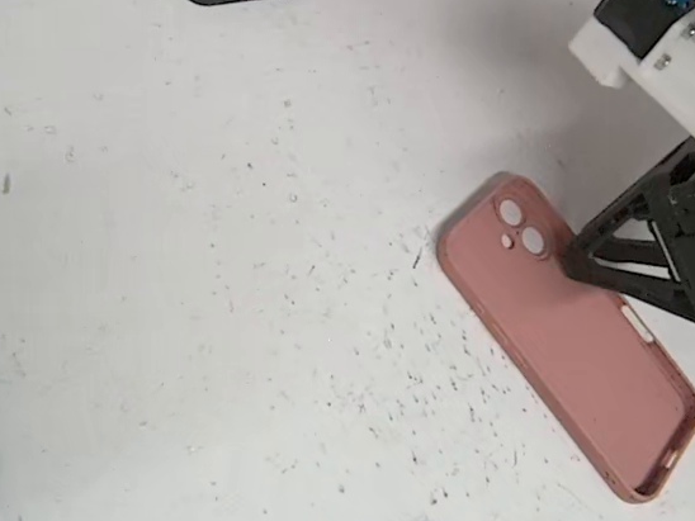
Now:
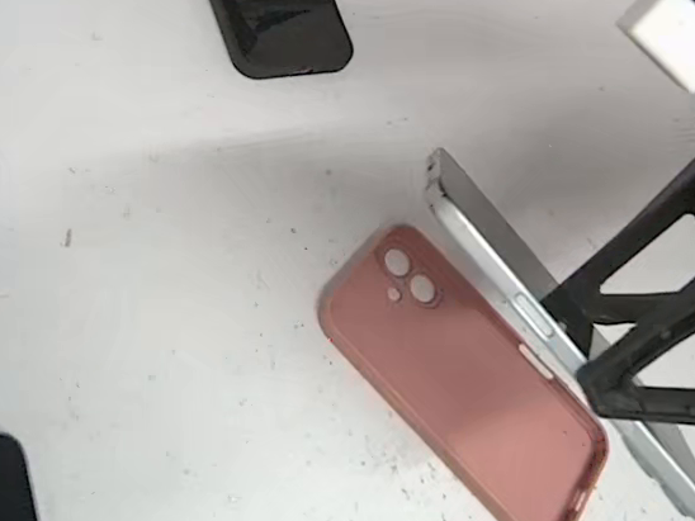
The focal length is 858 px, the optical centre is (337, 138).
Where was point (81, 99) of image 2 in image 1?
[15, 34]
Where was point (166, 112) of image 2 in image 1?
[110, 43]
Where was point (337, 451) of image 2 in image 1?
[302, 393]
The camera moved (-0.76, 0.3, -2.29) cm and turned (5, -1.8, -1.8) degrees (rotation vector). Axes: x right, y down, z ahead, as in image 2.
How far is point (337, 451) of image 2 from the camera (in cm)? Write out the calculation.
Same point in image 1: (302, 393)
Lens distortion: small, but non-square pixels can throw off triangulation
Estimated depth ≈ 37.1 cm
